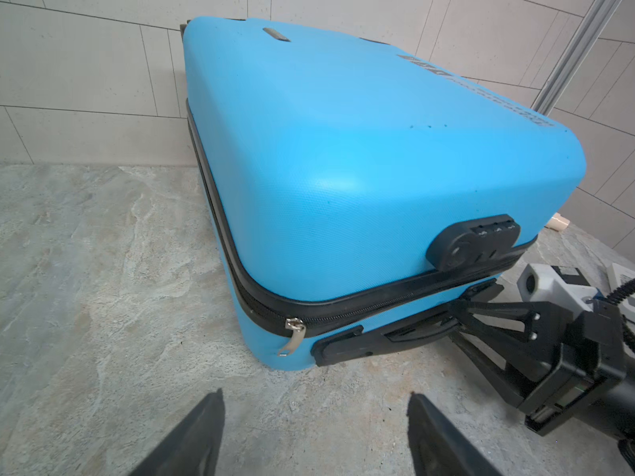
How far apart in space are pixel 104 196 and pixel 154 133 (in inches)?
6.07

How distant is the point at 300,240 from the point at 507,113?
19.7cm

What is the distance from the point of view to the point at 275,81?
0.557ft

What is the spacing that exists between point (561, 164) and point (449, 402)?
20.7 centimetres

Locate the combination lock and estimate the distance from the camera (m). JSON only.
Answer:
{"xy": [473, 243], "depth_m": 0.165}

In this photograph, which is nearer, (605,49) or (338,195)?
(338,195)

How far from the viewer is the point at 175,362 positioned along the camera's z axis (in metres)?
0.236

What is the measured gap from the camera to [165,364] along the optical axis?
0.763 feet

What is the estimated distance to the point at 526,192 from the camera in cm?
18.2

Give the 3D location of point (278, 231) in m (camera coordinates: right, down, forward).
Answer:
(-0.020, -0.002, 0.133)

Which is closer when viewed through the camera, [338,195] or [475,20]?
[338,195]

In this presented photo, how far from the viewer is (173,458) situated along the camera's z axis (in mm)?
60

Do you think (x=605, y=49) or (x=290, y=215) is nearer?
(x=290, y=215)

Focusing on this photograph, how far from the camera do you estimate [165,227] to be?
368mm

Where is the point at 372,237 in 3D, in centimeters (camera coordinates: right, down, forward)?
(3.0, 0.0, 14.4)

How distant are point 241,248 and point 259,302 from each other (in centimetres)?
3.4

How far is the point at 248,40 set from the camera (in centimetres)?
24.1

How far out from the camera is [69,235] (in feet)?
1.086
